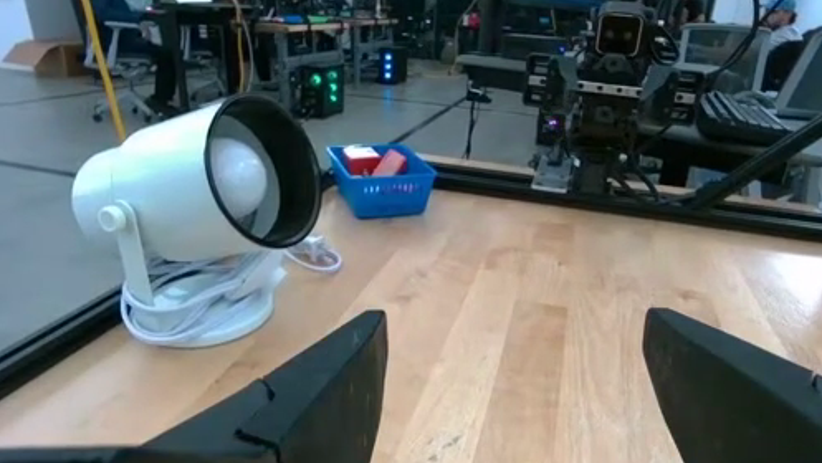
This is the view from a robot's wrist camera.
Q1. What is the lateral distance, with direction, from the gripper tips to the lamp at <197, 195>?
A1. Left by 17.5 cm.

Q2. What's the camera depth reading for the lamp at <197, 195>?
A2. 32.9 cm.

